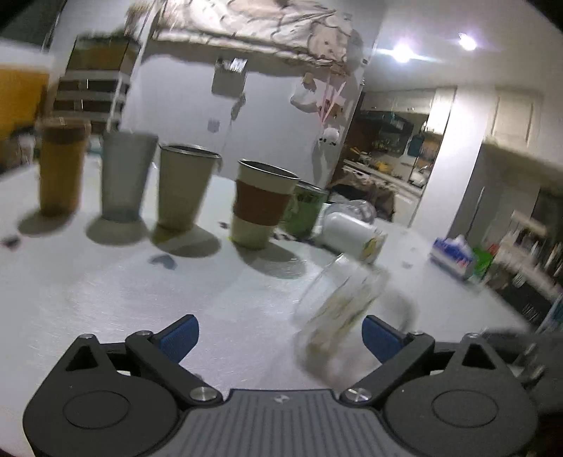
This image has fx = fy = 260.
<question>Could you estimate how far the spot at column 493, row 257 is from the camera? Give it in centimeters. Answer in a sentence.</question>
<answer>The spot at column 493, row 257 lies at roughly 149.2 cm from the camera.</answer>
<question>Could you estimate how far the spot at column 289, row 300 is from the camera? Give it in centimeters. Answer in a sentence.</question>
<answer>From where the picture was taken, the spot at column 289, row 300 is about 26.6 cm away.</answer>
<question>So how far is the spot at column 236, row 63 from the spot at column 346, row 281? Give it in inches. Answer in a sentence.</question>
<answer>The Euclidean distance from the spot at column 236, row 63 to the spot at column 346, row 281 measures 48.6 in.</answer>
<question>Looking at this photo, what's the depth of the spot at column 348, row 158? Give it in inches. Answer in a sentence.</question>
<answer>Relative to the camera, the spot at column 348, row 158 sits at a depth of 132.7 in.</answer>
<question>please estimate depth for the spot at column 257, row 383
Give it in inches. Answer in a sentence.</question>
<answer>In this image, the depth of the spot at column 257, row 383 is roughly 6.3 in.</answer>
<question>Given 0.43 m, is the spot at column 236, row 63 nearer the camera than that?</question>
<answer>no</answer>
